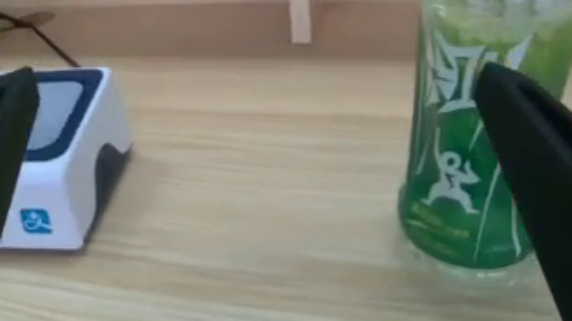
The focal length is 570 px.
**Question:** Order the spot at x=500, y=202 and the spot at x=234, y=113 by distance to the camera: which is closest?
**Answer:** The spot at x=500, y=202.

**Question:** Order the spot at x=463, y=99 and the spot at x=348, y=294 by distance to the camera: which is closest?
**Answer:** The spot at x=463, y=99.

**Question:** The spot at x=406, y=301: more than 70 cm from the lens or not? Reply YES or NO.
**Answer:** NO.

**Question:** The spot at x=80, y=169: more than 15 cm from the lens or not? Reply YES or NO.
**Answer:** YES.

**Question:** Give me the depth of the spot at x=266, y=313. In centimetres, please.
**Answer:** ~29.7 cm.

